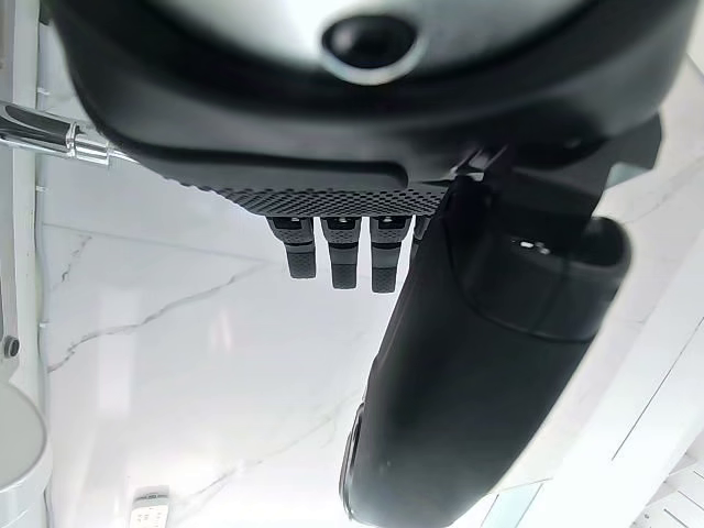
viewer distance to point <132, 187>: 49.9 cm
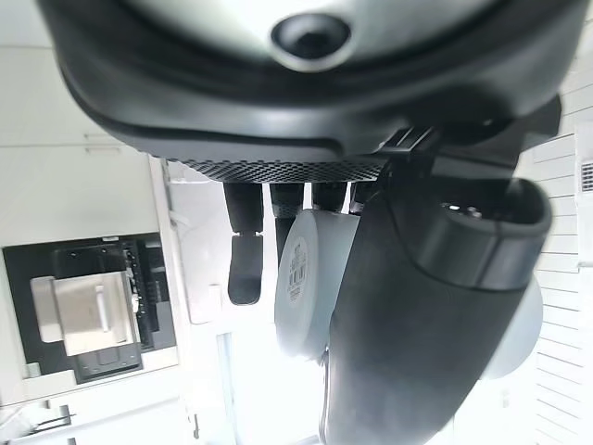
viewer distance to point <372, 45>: 4.3 cm
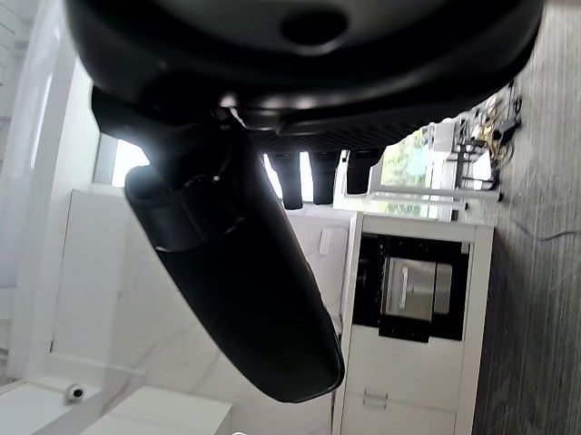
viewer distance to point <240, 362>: 8.7 cm
